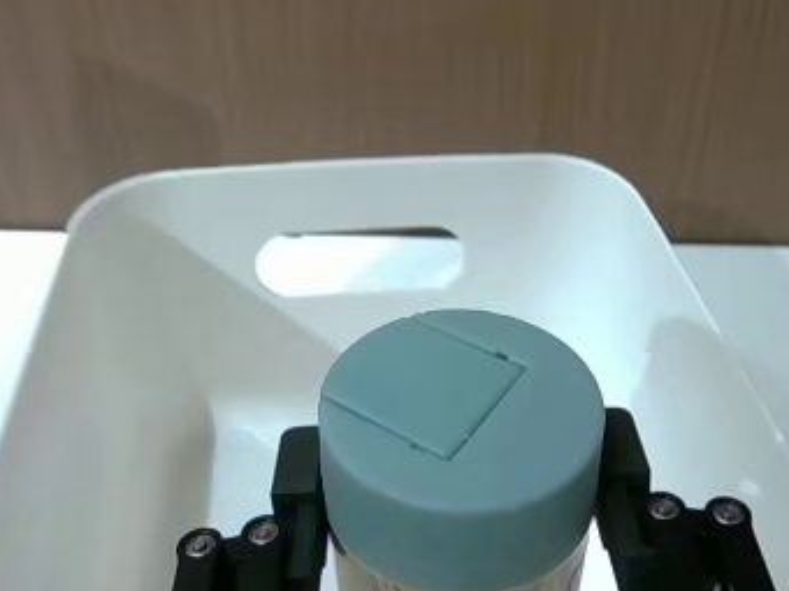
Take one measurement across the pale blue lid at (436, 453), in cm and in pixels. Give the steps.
Physical span ≈ 4.1 cm
Edges: (321, 453), (597, 453)
Span in pixels = 597 − 321 = 276 px
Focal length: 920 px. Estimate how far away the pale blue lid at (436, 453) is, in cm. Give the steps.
Depth = focal length × physical span ÷ span in pixels = 920 × 4.1 ÷ 276 = 13.7 cm
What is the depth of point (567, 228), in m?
0.343
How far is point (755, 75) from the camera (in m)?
0.432
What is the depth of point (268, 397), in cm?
37.8
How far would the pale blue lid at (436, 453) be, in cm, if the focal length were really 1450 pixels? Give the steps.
Depth = focal length × physical span ÷ span in pixels = 1450 × 4.1 ÷ 276 = 21.5 cm
